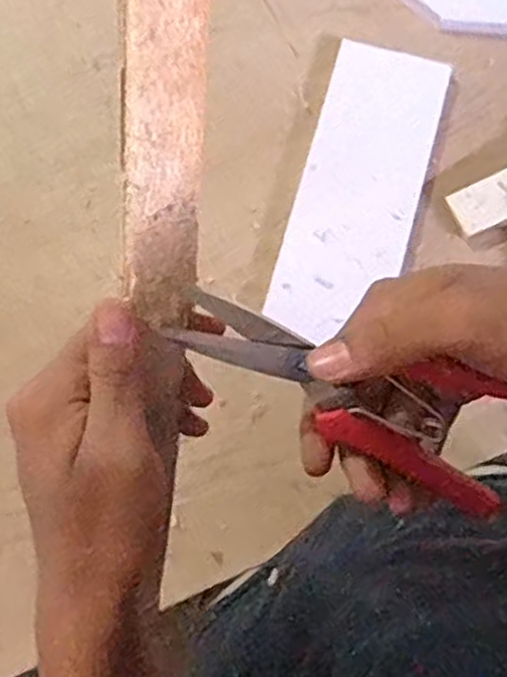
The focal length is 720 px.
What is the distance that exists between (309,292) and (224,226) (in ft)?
0.36

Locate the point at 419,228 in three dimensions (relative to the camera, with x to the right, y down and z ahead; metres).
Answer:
(0.163, -0.111, 0.729)

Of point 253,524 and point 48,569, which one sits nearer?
point 48,569

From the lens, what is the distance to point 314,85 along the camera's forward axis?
743 millimetres

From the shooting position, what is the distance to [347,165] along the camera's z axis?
72.8 centimetres

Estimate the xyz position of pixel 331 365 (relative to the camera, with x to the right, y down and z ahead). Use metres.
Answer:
(0.031, 0.010, 0.297)

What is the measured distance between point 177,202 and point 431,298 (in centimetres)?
11.0

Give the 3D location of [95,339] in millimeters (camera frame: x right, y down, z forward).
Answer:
(-65, 0, 295)

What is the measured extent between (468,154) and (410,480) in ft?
1.61

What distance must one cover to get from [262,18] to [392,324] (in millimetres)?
585

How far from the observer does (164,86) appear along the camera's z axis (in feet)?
0.89

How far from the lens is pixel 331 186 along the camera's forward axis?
72.5cm

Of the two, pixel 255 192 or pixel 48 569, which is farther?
pixel 255 192

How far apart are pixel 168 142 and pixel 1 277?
48.8 cm

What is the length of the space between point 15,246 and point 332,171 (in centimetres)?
33.2

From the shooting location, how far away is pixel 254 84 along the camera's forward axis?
750 mm

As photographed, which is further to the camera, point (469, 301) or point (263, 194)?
point (263, 194)

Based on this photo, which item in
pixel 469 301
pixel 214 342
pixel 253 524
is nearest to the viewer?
pixel 469 301

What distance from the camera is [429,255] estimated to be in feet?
2.38

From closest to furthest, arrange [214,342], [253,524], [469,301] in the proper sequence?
[469,301] < [214,342] < [253,524]

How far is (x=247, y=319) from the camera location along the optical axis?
1.031 ft

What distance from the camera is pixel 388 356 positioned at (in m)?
0.29

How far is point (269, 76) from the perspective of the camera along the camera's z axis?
0.75 metres
